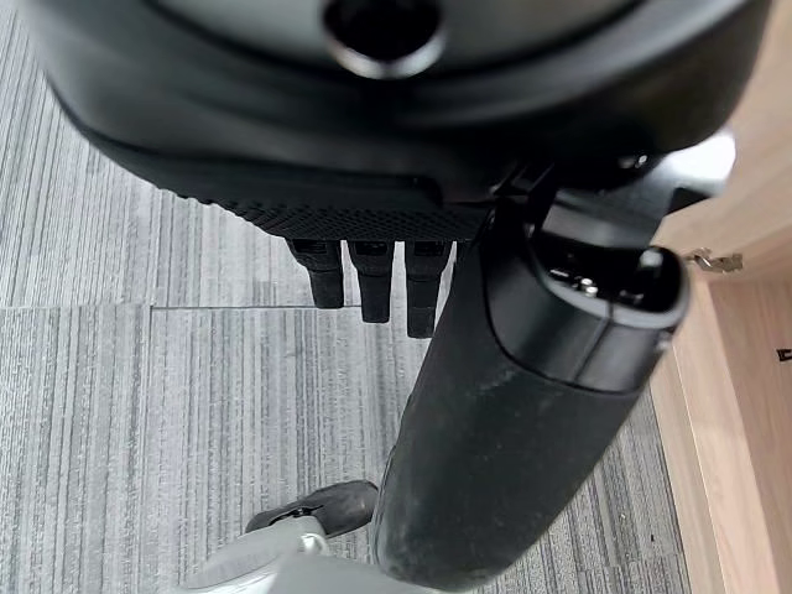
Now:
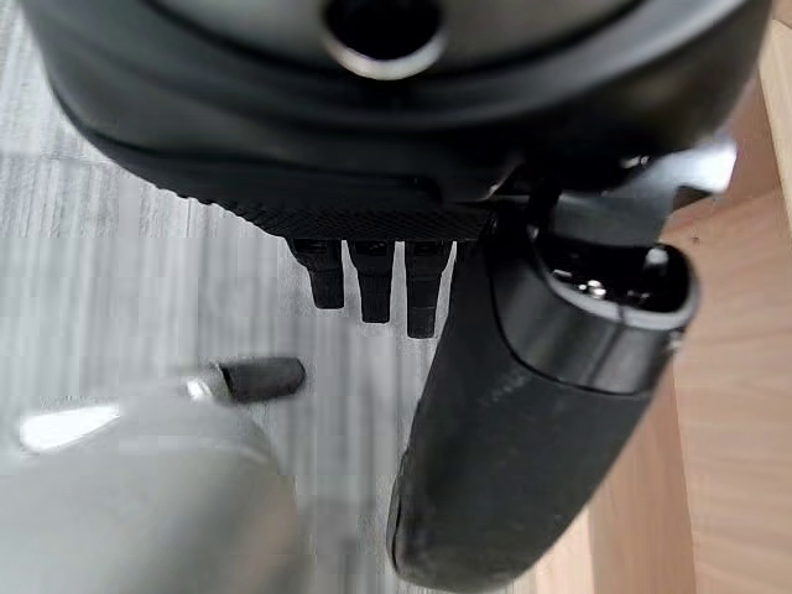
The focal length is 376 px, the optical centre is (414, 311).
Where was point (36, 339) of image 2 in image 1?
[241, 465]
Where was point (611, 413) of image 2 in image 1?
on the gripper
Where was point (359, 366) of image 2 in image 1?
hidden
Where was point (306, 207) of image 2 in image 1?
on the gripper
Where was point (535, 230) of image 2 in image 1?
on the gripper
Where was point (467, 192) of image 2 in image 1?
on the gripper
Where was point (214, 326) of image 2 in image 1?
[384, 430]
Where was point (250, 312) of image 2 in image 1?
hidden
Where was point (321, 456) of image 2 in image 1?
hidden
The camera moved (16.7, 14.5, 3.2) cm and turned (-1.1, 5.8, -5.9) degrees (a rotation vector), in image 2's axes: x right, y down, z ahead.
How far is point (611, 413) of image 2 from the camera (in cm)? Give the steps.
Same point in image 1: it moves with the camera, so can't triangulate
Depth by eye ≈ 6.1 cm
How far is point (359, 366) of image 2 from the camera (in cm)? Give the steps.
Same point in image 1: hidden, so can't triangulate
Depth by eye ≈ 60.0 cm
